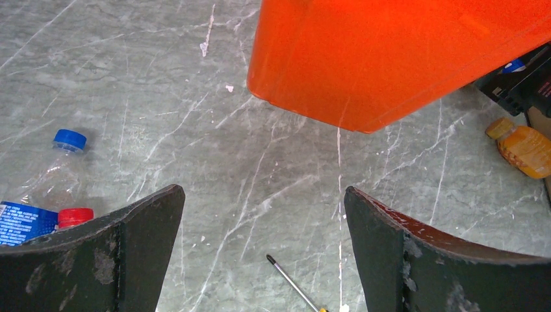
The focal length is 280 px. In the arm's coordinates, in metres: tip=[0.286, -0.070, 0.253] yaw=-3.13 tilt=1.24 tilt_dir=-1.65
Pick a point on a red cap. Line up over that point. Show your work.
Red cap: at (76, 216)
Going straight down, the gripper lands at: (221, 229)
Gap right in the image ≈ -0.157 m
Gap up in the image ≈ 0.003 m
Image right, in the arm's axes = (cos(yaw), sin(yaw)) = (cos(-3.13), sin(-3.13)) = (-1.000, -0.012)
Image up, in the arm's axes = (-sin(yaw), cos(yaw)) = (0.012, -1.000)
Move = gap right × image right + gap up × image up = -0.157 × (-1.000, -0.012) + 0.003 × (0.012, -1.000) = (0.157, -0.001) m
Target = tip + move = (0.286, -0.070) + (0.157, -0.001) = (0.443, -0.071) m
Length of the move = √(0.157² + (-0.001)²) = 0.157 m
Lined up already (within 0.02 m)? 0.157 ≥ 0.02, so no
